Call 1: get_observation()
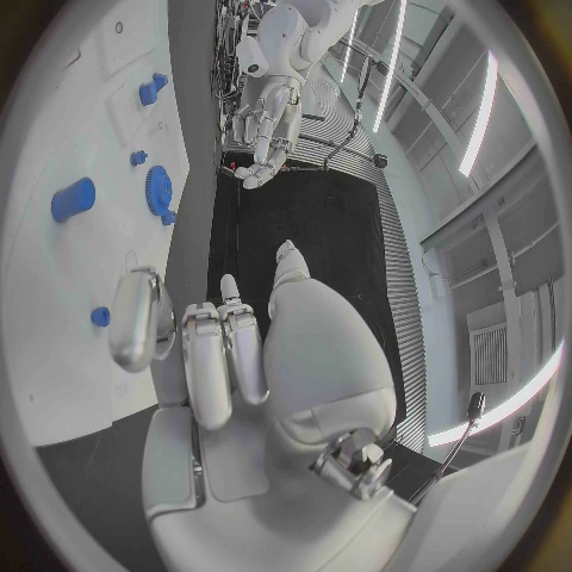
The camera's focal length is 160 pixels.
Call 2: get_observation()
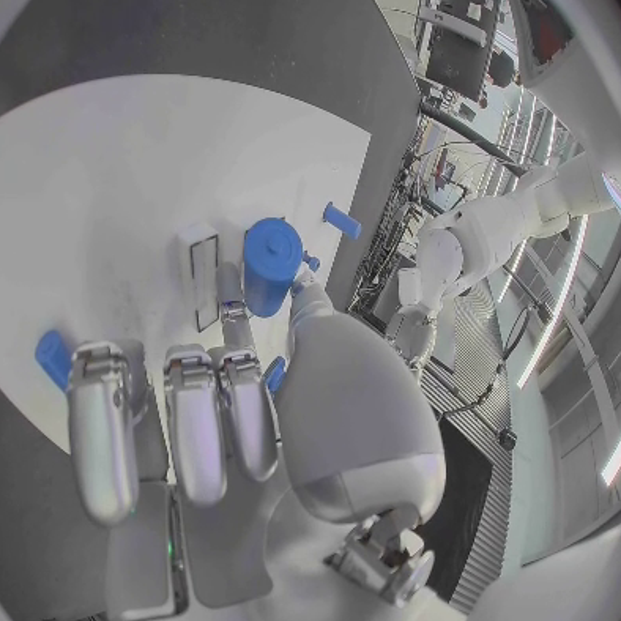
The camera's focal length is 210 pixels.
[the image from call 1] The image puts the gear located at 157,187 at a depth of 17.6 cm.
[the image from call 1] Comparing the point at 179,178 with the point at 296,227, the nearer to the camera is the point at 179,178.
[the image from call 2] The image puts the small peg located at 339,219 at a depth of 21.9 cm.
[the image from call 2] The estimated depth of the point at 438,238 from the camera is 29.3 cm.
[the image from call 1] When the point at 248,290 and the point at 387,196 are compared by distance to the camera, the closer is the point at 248,290.
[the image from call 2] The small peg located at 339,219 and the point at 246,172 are 12.2 cm apart.
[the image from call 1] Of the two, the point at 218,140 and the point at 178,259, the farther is the point at 218,140.
